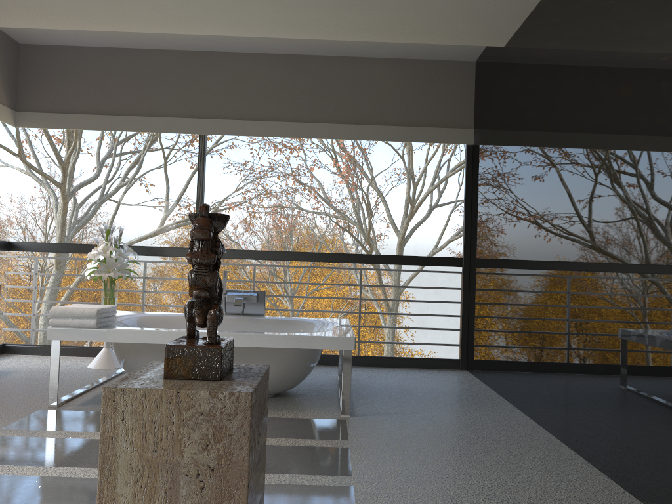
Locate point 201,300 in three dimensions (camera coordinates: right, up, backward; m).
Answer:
(-0.30, -0.12, -1.29)

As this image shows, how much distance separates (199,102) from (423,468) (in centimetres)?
416

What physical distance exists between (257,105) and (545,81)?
9.32 ft

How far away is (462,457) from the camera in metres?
2.96

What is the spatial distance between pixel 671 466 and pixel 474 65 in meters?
4.31

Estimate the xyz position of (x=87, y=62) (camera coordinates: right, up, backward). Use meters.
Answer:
(-2.41, 1.79, -5.64)

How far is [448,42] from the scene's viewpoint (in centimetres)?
468

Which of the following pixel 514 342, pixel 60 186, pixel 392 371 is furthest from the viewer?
pixel 60 186

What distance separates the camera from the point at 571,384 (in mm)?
3190

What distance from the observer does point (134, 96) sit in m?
5.64

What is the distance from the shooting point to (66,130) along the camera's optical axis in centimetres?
1773

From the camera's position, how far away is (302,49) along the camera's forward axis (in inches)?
218

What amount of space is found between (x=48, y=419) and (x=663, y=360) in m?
3.21

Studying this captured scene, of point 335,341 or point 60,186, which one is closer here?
point 335,341

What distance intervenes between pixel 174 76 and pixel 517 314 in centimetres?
387

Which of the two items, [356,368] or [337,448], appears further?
[356,368]

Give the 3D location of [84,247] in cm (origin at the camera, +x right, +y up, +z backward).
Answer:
(-242, -1, -561)

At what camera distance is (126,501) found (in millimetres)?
1115

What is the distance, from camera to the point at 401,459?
9.50 ft

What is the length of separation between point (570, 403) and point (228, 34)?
3668mm

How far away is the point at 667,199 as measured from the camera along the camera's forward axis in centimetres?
235

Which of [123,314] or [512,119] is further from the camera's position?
[123,314]

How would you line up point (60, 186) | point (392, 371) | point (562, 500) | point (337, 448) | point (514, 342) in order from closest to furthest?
point (562, 500), point (337, 448), point (514, 342), point (392, 371), point (60, 186)
